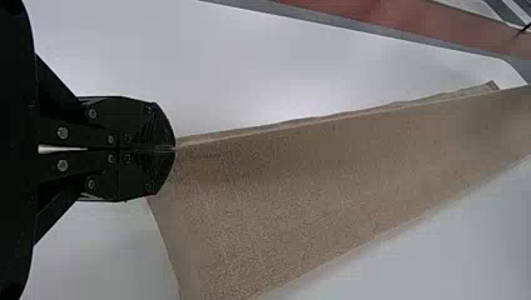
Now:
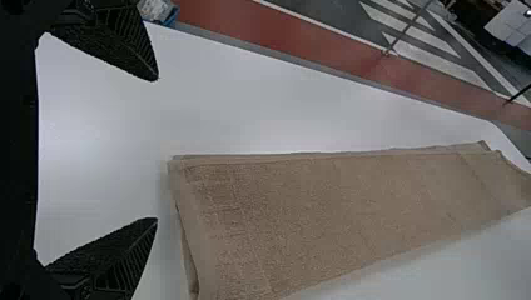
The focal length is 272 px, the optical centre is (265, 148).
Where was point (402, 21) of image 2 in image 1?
out of view
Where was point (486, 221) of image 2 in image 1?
[494, 171]
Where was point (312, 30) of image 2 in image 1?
out of view
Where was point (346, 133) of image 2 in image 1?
[342, 91]
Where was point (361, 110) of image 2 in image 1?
[358, 63]
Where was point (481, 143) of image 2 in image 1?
[489, 84]
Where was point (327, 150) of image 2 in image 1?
[322, 113]
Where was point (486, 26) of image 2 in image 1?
out of view
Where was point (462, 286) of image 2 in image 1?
[467, 241]
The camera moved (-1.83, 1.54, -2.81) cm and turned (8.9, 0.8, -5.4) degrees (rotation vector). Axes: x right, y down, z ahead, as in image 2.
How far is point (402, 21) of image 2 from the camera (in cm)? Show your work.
Same point in image 1: out of view, so can't triangulate
Depth ≈ 457.5 cm
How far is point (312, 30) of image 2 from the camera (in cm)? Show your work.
Same point in image 1: out of view, so can't triangulate
Depth ≈ 283.4 cm
